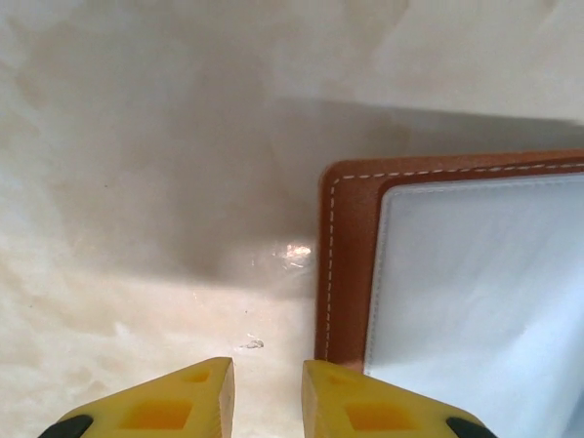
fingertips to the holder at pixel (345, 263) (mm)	34
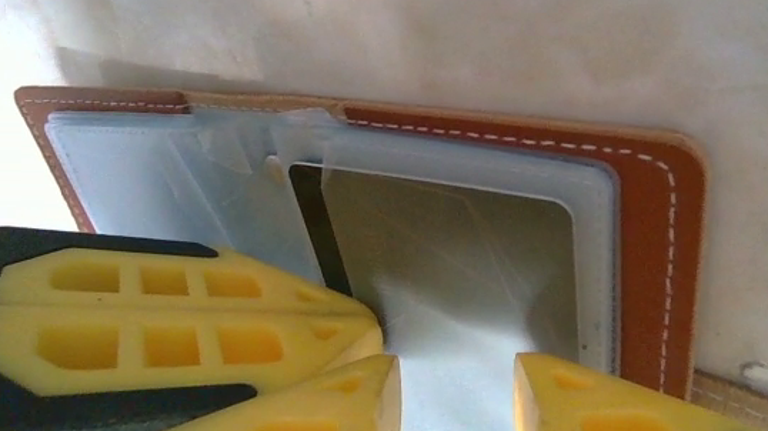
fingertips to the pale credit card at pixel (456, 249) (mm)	22
